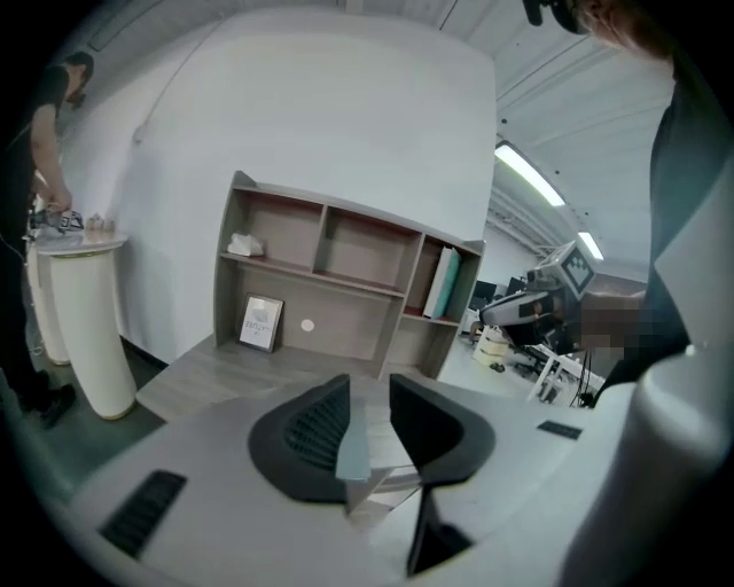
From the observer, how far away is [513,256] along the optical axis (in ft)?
11.479

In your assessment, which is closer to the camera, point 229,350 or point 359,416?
point 359,416

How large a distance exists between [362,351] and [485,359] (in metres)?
2.766

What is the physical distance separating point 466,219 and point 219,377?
1070 millimetres

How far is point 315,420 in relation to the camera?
68 millimetres

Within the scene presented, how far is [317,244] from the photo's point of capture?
47.7 centimetres

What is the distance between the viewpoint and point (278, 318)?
1.995 ft

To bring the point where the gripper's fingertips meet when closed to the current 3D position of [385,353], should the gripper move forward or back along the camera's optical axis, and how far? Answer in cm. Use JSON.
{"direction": "forward", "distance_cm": 49.2}

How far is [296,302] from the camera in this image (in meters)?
0.637

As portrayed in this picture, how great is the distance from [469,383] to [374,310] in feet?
6.716

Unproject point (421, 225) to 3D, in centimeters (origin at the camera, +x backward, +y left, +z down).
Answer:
(-62.7, -20.3, -26.2)

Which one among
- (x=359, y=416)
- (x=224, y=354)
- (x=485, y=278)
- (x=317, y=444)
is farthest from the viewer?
(x=485, y=278)

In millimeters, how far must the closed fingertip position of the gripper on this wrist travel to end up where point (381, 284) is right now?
525

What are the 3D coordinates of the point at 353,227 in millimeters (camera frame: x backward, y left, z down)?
(-607, 55, -239)

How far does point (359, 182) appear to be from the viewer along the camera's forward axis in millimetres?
569

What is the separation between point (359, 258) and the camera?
0.637 m

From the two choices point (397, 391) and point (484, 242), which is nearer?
point (397, 391)

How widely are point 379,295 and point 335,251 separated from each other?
235 mm

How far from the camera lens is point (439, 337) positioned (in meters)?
0.709

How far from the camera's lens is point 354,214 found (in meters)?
0.511

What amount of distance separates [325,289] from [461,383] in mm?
2113

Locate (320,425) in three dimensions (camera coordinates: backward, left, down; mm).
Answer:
(-71, 24, 65)

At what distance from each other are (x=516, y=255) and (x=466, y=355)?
9.750 ft

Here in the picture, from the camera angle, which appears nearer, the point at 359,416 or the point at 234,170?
the point at 359,416

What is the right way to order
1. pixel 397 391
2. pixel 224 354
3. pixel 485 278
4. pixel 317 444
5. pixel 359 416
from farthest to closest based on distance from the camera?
pixel 485 278 → pixel 224 354 → pixel 359 416 → pixel 397 391 → pixel 317 444

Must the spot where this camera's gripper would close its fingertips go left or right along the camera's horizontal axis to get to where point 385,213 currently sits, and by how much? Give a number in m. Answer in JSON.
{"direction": "right", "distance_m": 0.054}

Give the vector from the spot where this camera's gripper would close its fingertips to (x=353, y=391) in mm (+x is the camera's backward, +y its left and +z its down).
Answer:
(-417, 58, 275)
